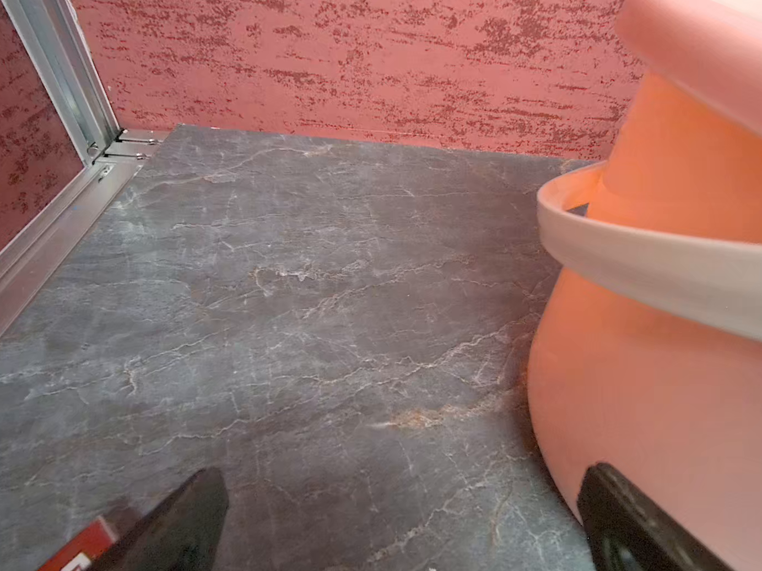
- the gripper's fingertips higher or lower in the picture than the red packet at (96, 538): higher
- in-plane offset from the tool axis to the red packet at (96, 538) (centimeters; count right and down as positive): (-11.6, 5.9)
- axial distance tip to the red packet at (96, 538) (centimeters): 2.1
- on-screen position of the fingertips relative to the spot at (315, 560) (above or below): above
